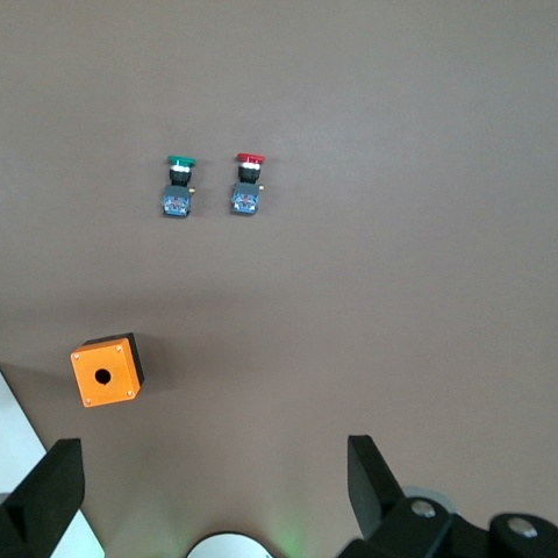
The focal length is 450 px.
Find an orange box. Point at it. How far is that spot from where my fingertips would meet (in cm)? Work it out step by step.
Where the fingertips would meet: at (215, 444), depth ≈ 16.4 cm
Orange box: at (107, 366), depth ≈ 60.0 cm
Ahead = object depth − fingertip depth = 60.0 − 16.4 = 43.6 cm
Right of the fingertips ≈ -17.4 cm
Down from the fingertips ≈ 5.5 cm
Straight-line distance = √(ahead² + right² + down²) = √(43.6² + (-17.4)² + 5.5²) = 47.3 cm
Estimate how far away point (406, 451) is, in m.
0.692
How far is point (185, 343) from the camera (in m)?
0.662
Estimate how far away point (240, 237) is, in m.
0.636
